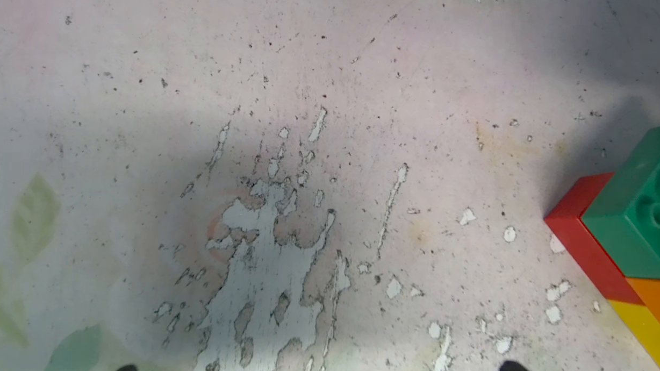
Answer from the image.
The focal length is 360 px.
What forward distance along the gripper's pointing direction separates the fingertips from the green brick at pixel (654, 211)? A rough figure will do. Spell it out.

Six centimetres

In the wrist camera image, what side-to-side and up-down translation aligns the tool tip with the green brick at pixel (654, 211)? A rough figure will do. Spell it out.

Right: thirteen centimetres and up: one centimetre

